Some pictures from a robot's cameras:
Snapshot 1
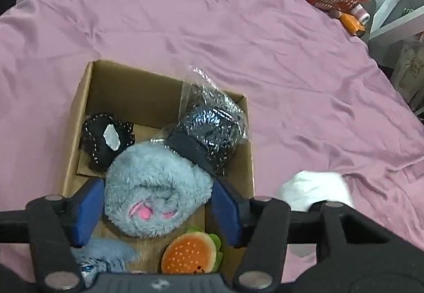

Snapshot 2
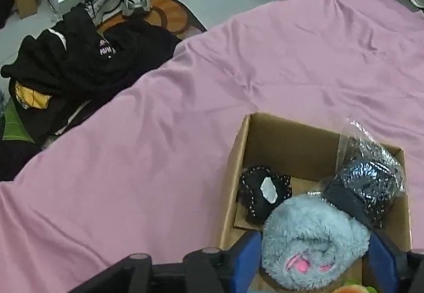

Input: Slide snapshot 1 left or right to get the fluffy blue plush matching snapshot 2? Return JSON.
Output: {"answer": "right"}
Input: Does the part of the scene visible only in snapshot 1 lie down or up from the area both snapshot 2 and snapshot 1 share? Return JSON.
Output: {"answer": "down"}
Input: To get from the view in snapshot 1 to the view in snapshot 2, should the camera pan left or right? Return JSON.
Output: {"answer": "left"}
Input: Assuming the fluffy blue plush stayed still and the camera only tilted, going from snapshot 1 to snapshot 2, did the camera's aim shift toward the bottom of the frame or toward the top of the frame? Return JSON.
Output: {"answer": "toward the top of the frame"}
